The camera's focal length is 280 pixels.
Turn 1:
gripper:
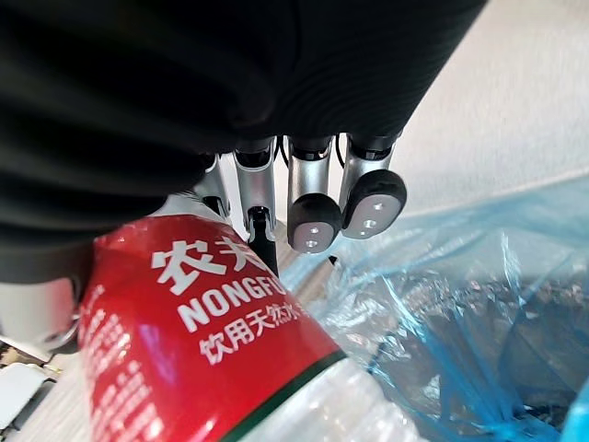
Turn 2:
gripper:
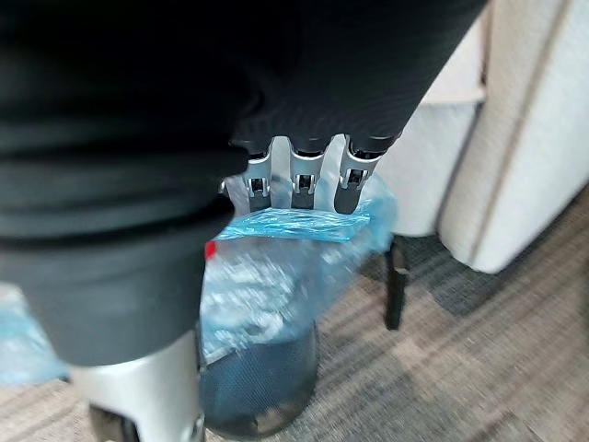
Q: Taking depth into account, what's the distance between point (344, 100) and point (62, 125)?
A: 5.5cm.
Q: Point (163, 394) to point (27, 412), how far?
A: 50.9cm.
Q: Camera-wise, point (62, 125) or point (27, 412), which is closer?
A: Point (62, 125).
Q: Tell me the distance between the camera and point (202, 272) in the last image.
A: 6.6cm.
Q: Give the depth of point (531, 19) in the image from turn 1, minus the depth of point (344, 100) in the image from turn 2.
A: 14.5cm.
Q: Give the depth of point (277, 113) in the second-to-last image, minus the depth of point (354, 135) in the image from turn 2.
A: -2.1cm.
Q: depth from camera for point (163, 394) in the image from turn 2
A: 6.5cm.
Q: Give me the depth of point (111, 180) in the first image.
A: 5.0cm.
